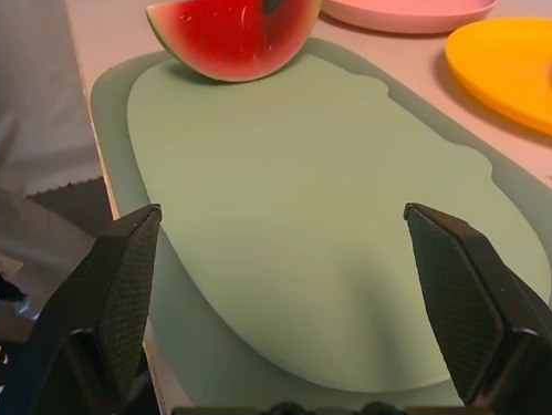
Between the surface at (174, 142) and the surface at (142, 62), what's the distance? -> ~4.4 inches
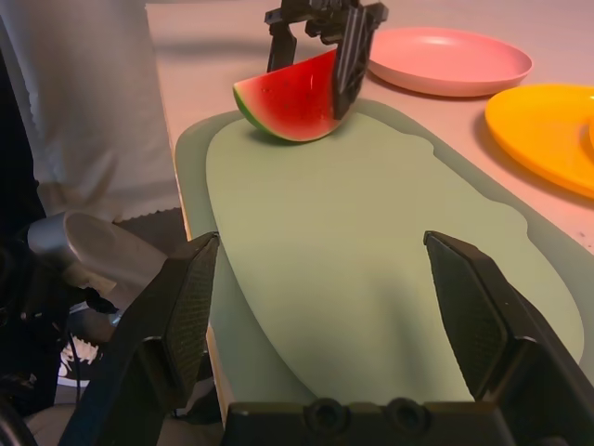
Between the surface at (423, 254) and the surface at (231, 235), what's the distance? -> ~4.8 inches
